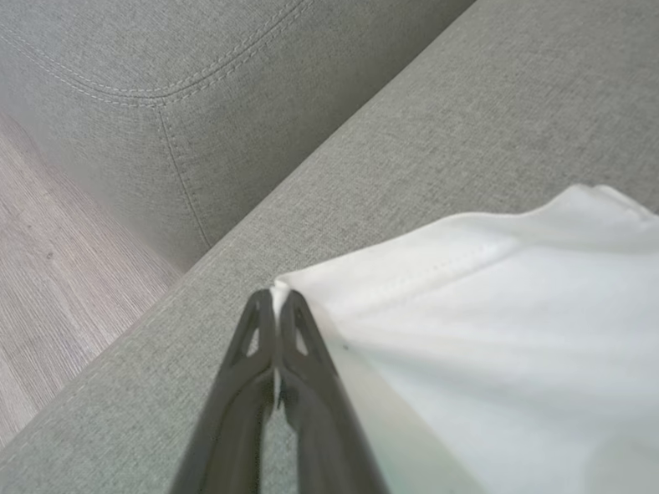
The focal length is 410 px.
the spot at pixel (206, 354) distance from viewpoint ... 149 mm
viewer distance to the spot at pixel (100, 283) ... 556 mm
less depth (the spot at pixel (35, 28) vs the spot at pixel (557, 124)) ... The spot at pixel (557, 124)
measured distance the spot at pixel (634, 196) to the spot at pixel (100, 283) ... 599 mm
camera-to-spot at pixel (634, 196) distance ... 153 mm
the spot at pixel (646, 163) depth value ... 159 mm
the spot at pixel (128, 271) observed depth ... 562 mm
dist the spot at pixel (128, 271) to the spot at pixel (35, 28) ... 356 mm
